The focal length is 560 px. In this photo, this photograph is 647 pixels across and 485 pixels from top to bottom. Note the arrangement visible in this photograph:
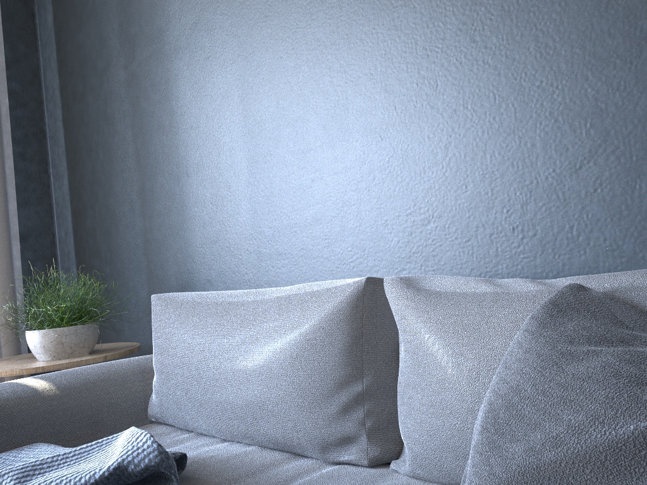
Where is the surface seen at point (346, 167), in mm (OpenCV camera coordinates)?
(64, -235, 1556)

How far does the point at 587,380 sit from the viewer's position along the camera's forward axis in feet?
1.86

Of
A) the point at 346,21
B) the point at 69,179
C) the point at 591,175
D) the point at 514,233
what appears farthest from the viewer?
the point at 69,179

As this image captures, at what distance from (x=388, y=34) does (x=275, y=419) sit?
0.99 metres

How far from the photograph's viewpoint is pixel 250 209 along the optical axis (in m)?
1.84

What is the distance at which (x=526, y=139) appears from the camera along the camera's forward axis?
1.21 metres

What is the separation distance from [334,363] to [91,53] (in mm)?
2093

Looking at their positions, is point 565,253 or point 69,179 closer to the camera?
point 565,253

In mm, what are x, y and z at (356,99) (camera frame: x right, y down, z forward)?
(88, -413, 1521)

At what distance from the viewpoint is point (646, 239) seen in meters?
1.06

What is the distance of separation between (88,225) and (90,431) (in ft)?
4.40

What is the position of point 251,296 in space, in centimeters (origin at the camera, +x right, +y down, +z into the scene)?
(-19, 12, 144)

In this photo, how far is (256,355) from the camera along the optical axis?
1256 mm

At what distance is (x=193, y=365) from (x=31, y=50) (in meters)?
2.33

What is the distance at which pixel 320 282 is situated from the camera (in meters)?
1.31

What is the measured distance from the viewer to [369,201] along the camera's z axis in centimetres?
151

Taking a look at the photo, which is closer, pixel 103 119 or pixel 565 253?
pixel 565 253

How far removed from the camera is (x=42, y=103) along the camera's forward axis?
2918 millimetres

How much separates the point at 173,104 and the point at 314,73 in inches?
29.1

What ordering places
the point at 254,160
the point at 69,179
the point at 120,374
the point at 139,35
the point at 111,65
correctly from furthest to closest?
the point at 69,179
the point at 111,65
the point at 139,35
the point at 254,160
the point at 120,374

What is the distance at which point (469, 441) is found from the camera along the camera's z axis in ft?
2.87

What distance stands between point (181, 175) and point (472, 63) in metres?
1.21

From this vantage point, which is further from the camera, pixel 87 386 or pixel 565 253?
pixel 87 386
